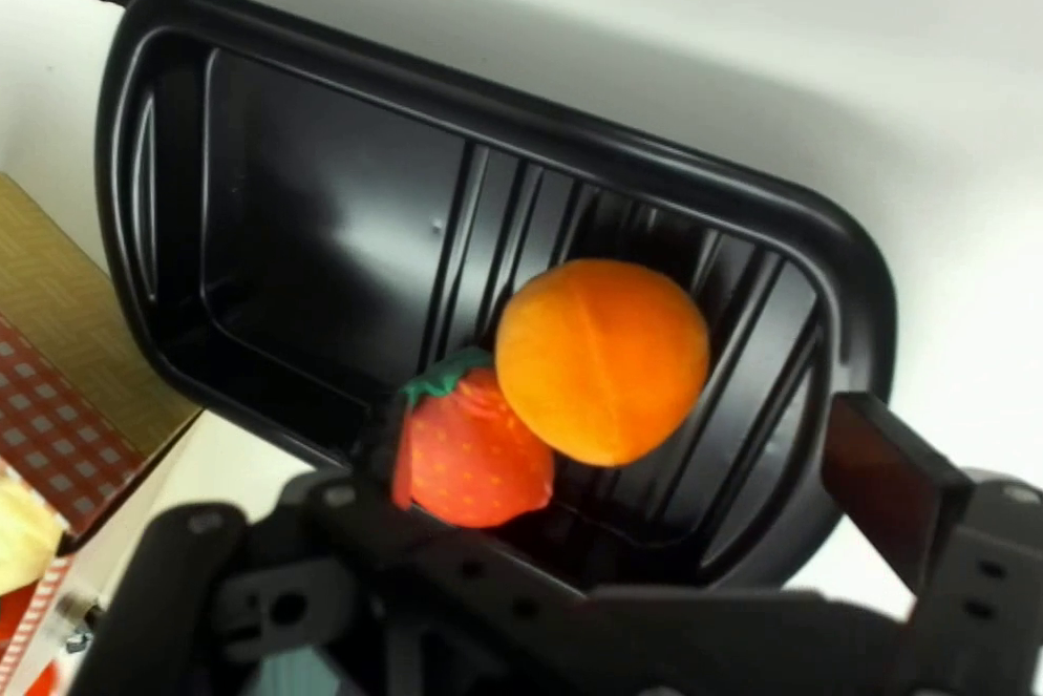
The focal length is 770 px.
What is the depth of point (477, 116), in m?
0.186
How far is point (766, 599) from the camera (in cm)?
9.6
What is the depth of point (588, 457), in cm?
19.8
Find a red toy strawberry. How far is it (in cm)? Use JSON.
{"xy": [479, 448], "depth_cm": 21.9}
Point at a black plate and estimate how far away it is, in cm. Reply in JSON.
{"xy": [316, 204], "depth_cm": 26.5}
